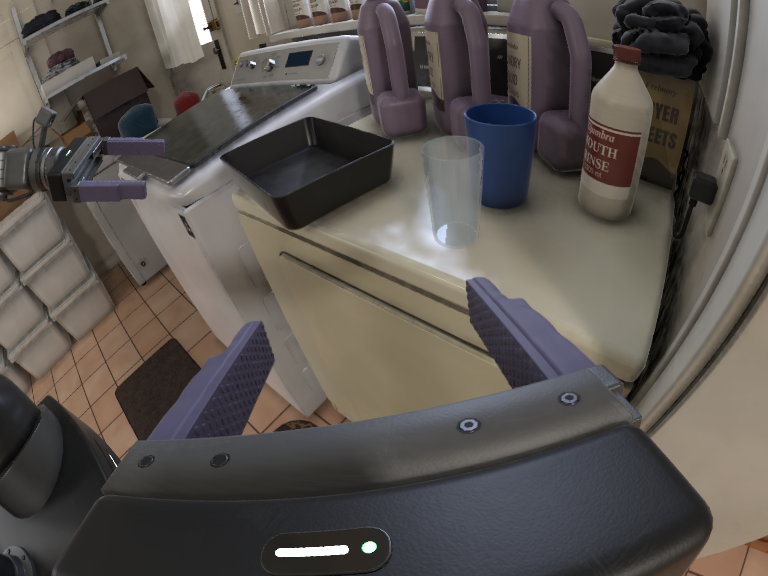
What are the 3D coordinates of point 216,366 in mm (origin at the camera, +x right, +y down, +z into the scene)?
(-66, 31, 136)

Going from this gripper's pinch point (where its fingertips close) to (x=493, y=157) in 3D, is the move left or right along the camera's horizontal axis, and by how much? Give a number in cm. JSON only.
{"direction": "right", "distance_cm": 15.0}

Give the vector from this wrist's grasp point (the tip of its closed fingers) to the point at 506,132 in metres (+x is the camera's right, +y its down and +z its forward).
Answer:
(0.160, -0.209, 0.234)

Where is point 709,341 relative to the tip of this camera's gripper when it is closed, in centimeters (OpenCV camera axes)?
(23.4, 2.0, 0.4)

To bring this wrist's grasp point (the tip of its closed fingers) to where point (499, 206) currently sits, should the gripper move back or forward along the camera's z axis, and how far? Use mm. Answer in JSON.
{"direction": "forward", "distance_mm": 319}

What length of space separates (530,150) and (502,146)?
0.047 meters

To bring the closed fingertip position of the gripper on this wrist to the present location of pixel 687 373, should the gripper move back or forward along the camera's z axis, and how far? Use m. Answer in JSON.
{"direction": "forward", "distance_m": 0.030}

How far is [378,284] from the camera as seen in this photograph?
0.528m

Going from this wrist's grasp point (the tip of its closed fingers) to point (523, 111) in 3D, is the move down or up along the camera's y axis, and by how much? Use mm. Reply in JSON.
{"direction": "up", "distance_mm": 266}

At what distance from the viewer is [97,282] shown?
5.853 feet

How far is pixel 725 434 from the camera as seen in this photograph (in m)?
0.202

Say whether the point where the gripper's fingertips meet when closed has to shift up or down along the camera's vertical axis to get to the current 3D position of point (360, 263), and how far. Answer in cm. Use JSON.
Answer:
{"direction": "up", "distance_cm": 5.2}

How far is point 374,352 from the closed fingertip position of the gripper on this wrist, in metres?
0.493

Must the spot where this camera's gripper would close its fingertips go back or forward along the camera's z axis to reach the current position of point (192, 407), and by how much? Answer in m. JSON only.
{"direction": "back", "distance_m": 0.077}

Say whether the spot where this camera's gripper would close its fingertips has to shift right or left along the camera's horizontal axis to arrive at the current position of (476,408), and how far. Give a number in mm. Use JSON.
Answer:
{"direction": "right", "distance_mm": 27}

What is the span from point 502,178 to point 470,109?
0.110 m

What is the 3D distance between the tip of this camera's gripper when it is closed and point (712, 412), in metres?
0.282

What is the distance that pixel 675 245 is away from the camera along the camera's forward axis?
1.753 feet

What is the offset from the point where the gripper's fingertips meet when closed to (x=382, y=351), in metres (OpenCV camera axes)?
(0.006, 0.093, 0.456)

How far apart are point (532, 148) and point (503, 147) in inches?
1.97
